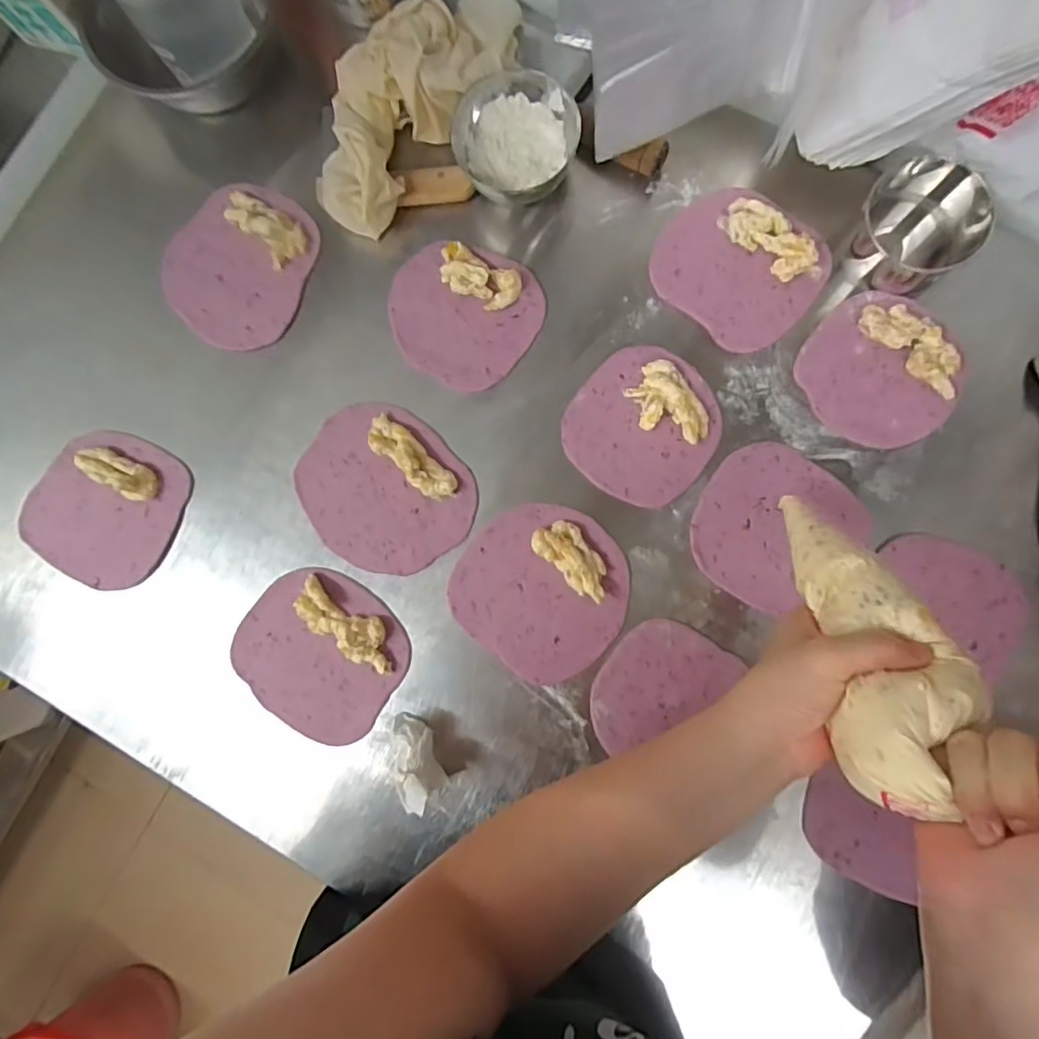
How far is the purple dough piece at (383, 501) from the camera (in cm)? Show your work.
Endpoints: (324, 423), (444, 555)
Actual span ≈ 16.3 cm
Span in pixels = sqrt((444 - 324)^2 + (555 - 423)^2) = 178 px
Focal length ≈ 560 px
Depth = focal length * actual span / span in pixels = 560 * 16.3 / 178 = 51.3 cm
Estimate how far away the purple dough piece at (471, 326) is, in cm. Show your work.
Endpoints: (388, 314), (546, 314)
Actual span ≈ 14.9 cm
Span in pixels = 546 - 388 = 158 px
Depth = focal length * actual span / span in pixels = 560 * 14.9 / 158 = 52.8 cm
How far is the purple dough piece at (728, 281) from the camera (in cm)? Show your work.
Endpoints: (676, 216), (800, 318)
Actual span ≈ 14.5 cm
Span in pixels = sqrt((800 - 676)^2 + (318 - 216)^2) = 161 px
Depth = focal length * actual span / span in pixels = 560 * 14.5 / 161 = 50.4 cm
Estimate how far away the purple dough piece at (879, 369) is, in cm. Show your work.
Endpoints: (793, 370), (962, 370)
Actual span ≈ 14.8 cm
Span in pixels = 962 - 793 = 169 px
Depth = focal length * actual span / span in pixels = 560 * 14.8 / 169 = 49.0 cm
